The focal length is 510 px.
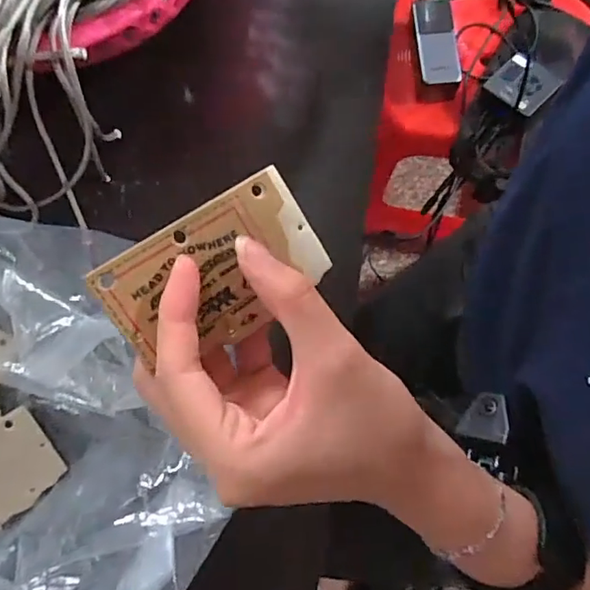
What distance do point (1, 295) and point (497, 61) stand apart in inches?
27.32

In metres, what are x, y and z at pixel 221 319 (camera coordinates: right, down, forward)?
(-0.028, 0.008, 0.207)

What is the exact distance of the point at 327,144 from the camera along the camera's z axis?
1.367 ft

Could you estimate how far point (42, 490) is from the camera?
1.169ft

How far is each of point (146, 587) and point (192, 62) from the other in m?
0.346

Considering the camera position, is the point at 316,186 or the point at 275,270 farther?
the point at 316,186

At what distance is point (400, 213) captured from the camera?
3.026 feet

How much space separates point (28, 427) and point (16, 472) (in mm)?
27

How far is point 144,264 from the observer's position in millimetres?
195

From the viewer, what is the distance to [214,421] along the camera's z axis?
0.605 feet

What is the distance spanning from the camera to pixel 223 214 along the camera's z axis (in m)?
0.202

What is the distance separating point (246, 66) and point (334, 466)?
32.3 centimetres

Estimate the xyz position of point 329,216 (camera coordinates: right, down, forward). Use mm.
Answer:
(34, -73, 459)

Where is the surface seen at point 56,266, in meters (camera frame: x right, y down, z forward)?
(-0.138, -0.019, 0.314)

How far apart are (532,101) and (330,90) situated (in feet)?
1.140

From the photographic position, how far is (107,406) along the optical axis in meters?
0.332

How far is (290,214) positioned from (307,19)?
0.276m

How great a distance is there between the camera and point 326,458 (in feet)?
0.610

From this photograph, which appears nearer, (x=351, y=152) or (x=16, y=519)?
(x=16, y=519)

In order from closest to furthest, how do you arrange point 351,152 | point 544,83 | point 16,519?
point 16,519, point 351,152, point 544,83

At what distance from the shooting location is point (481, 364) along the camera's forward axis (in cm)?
45.5

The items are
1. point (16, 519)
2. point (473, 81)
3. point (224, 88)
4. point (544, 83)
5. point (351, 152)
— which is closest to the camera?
point (16, 519)

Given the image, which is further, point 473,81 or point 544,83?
point 473,81
